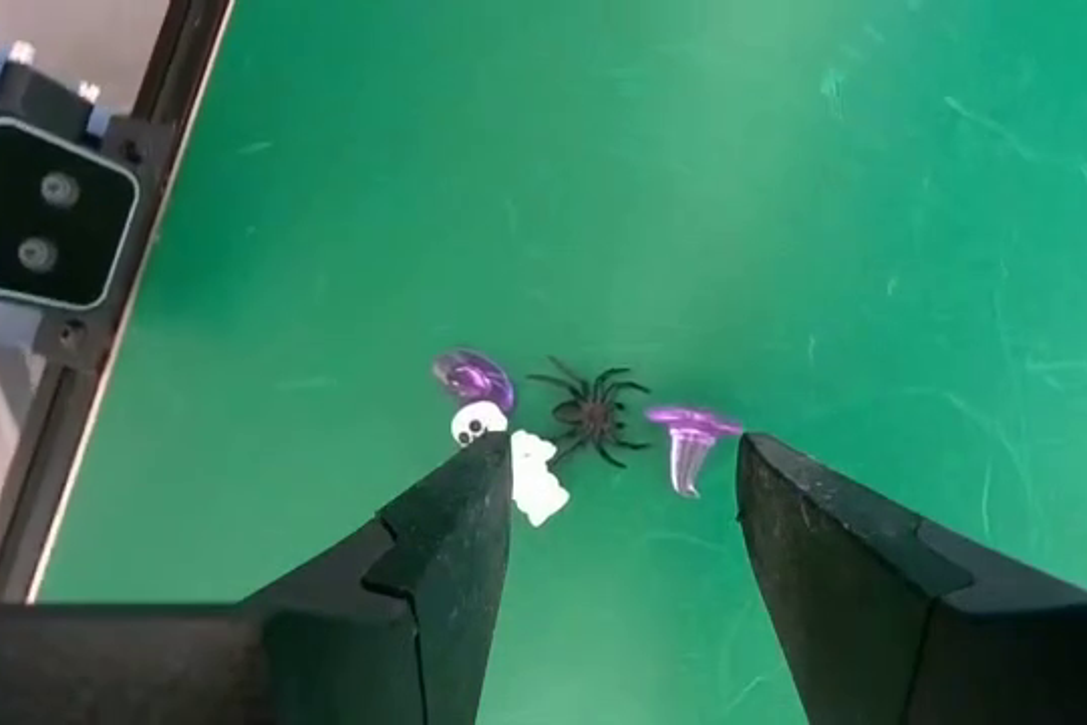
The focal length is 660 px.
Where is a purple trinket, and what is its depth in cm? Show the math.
Location: (472, 375)
Endpoints: (444, 352), (510, 411)
Apparent size = √((510 - 444)² + (411 - 352)²) = 89 px
Actual size ≈ 2.5 cm
Distance = focal length · actual size / apparent size = 660 · 2.5 / 89 = 18.5 cm
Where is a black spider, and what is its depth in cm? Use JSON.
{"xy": [588, 411], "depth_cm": 17.2}
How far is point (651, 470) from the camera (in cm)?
16.9
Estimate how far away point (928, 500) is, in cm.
15.9
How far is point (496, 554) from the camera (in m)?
0.091
